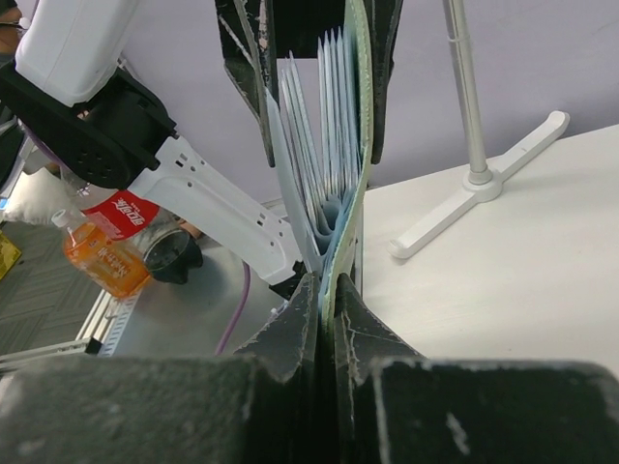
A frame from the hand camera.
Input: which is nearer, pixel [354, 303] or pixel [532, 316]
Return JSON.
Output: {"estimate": "pixel [354, 303]"}
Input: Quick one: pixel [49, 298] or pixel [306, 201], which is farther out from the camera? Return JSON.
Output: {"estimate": "pixel [49, 298]"}
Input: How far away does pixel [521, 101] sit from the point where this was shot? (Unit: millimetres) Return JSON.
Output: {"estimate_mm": 655}
